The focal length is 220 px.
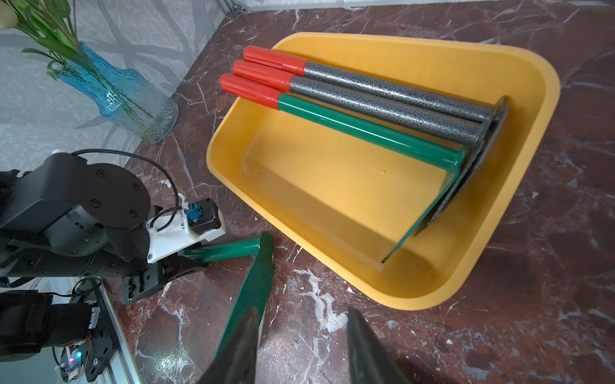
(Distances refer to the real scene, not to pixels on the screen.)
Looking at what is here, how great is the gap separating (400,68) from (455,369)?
1.008 ft

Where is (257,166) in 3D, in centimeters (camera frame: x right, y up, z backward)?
(-7.5, 4.3, -37.6)

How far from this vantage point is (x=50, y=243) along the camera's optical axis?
176mm

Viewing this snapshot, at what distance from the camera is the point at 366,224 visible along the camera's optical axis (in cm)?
26.7

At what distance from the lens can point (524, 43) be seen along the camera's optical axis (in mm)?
263

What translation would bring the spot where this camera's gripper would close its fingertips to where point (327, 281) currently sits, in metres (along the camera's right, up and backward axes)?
(0.033, -0.051, -0.173)

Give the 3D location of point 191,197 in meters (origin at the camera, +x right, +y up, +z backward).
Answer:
(-0.215, -0.008, -0.428)

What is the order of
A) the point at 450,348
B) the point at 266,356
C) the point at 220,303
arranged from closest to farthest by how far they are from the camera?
the point at 450,348
the point at 266,356
the point at 220,303

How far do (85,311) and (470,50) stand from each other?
69.1 centimetres

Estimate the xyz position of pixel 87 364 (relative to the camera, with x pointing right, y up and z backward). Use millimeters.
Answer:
(-373, -280, -378)

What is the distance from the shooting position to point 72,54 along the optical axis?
1.319 ft

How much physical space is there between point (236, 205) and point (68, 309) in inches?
13.92

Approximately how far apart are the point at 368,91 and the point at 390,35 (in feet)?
0.529

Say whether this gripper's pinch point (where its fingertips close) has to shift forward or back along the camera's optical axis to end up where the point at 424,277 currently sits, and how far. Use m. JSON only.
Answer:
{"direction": "forward", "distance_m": 0.124}

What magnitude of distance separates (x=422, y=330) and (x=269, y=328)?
0.177 m

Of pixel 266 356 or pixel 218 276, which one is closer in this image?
pixel 266 356

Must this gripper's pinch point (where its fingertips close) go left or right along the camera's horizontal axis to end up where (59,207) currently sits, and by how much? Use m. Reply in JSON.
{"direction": "left", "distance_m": 0.176}

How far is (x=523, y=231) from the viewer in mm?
208

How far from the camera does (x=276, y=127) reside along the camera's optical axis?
0.388 m

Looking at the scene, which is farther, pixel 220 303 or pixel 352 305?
pixel 220 303

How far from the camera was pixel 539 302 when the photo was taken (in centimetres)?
18.8

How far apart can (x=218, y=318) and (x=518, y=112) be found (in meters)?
0.423

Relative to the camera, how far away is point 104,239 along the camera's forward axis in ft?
0.623

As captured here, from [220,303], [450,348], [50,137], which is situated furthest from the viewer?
[50,137]

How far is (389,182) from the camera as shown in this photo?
271mm

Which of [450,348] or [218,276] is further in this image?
[218,276]

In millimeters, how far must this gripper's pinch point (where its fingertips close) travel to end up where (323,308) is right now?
184
